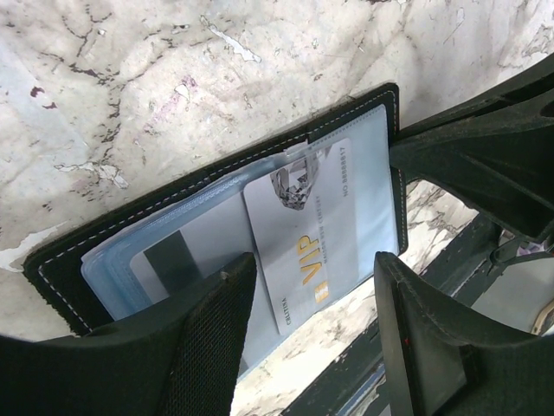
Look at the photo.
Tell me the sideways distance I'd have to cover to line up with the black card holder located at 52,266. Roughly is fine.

7 cm left, roughly.

